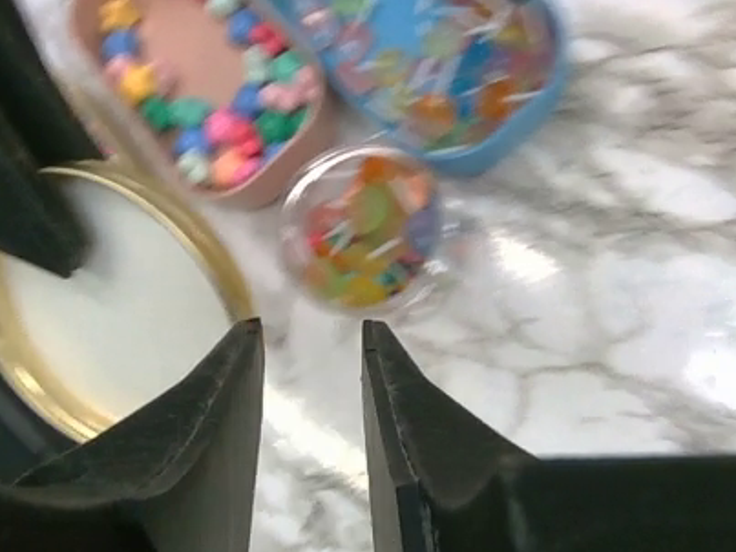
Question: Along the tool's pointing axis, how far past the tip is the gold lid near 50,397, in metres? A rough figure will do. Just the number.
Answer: 0.02

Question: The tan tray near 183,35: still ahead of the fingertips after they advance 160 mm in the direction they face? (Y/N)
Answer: Y

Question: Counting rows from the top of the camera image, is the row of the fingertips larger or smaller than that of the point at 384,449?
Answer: smaller

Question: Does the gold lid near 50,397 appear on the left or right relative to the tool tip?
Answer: left

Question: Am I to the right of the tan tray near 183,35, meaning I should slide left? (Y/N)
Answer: Y

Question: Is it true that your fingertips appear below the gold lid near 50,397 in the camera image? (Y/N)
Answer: N

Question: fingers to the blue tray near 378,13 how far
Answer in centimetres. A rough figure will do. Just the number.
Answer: 30

